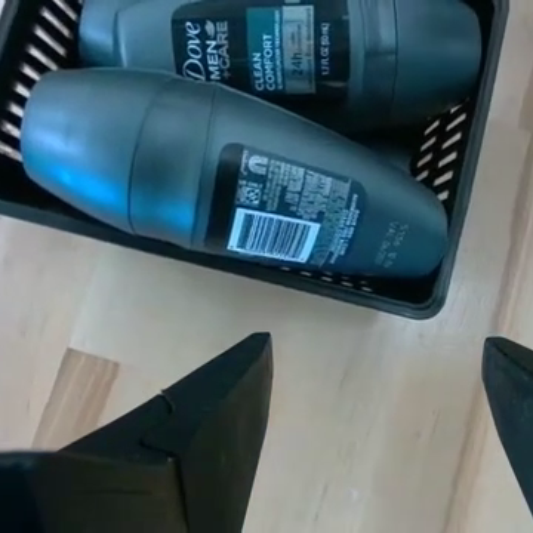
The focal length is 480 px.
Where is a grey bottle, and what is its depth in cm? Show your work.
Pixel: (172, 156)
Edge pixels: (23, 128), (444, 218)
Apparent span = sqrt((444 - 23)^2 + (218 - 128)^2) = 431 px
Actual span ≈ 11.5 cm
Distance from the camera = focal length * actual span / apparent span = 480 * 11.5 / 431 = 12.8 cm
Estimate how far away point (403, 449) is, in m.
0.199
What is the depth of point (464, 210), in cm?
15.3
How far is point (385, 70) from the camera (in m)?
0.143
